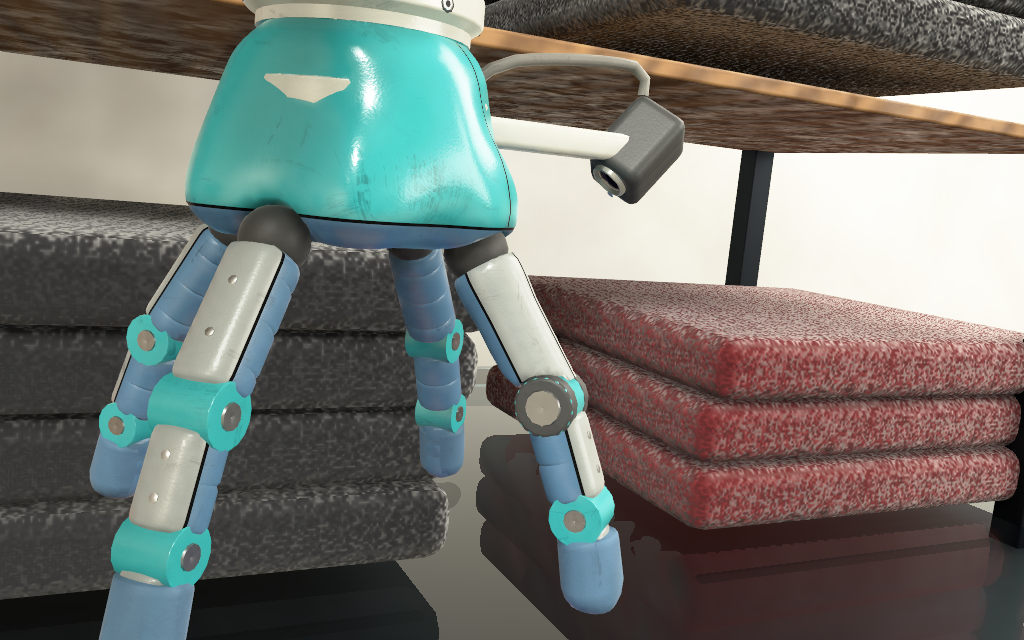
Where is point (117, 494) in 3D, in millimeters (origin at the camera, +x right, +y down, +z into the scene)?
(-117, 52, 266)

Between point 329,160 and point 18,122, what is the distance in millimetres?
1579

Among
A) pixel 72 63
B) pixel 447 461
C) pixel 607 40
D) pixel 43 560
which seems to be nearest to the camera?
pixel 447 461

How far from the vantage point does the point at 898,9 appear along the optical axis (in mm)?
818

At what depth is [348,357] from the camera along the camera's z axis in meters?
0.640

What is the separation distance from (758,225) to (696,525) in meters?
0.713

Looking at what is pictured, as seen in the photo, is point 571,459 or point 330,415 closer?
point 571,459

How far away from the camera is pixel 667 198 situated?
211.3cm

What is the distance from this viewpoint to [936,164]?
247.2cm

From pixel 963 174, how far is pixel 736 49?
6.347 feet

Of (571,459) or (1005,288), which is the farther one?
(1005,288)

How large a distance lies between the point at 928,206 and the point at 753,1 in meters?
1.980

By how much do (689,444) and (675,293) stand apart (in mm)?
365

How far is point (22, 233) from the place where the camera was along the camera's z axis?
0.537 m

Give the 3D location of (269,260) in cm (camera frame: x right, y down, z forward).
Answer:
(-5.2, -1.3, 19.3)

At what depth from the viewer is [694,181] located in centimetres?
213.8

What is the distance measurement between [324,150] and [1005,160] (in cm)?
283.5

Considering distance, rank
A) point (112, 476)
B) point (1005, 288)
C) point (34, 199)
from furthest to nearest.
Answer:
point (1005, 288), point (34, 199), point (112, 476)

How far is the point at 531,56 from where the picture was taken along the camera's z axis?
24.9 centimetres

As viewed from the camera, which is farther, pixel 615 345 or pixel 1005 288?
pixel 1005 288

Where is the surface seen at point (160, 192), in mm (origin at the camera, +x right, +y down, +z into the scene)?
(-640, -232, 1638)

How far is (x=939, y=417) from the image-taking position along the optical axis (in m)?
0.927

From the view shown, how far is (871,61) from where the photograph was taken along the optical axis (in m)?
0.896
